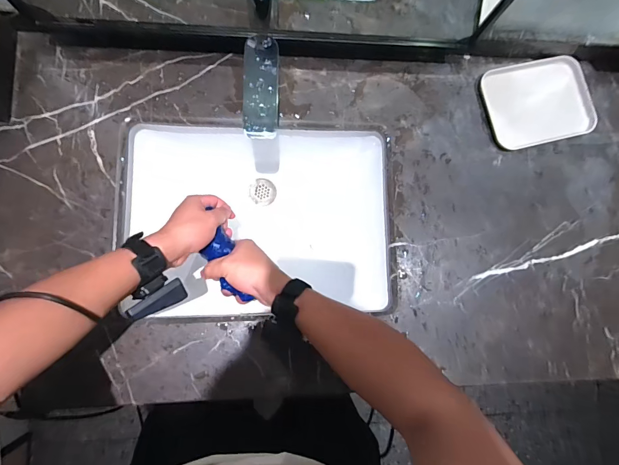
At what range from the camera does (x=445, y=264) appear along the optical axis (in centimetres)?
60.7

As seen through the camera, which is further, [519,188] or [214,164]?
[214,164]

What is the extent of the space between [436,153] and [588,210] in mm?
298

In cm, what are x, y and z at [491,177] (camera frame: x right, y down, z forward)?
(32.2, -9.6, 62.8)

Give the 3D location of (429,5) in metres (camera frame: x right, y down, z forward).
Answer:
(0.220, -0.418, 0.654)

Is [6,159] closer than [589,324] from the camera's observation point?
Yes

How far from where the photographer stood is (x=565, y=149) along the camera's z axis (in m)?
0.654

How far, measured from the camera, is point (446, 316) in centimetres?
59.3

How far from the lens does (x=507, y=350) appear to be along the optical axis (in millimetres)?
603

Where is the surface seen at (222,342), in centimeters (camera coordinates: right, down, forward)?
(-13.4, 16.9, 54.6)

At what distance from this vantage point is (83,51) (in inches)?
22.81

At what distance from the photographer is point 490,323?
603mm

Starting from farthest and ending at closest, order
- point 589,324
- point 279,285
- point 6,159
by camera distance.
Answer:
1. point 589,324
2. point 6,159
3. point 279,285

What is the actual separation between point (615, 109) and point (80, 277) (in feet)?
2.995

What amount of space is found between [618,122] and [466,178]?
332mm

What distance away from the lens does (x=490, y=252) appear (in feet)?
2.017

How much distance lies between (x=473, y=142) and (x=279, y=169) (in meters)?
0.382

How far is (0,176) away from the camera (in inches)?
20.95

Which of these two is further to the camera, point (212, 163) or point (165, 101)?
point (212, 163)

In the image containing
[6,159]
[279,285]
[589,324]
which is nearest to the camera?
[279,285]

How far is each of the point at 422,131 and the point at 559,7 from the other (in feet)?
0.875

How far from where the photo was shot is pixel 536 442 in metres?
1.486

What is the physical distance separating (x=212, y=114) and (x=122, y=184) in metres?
0.182
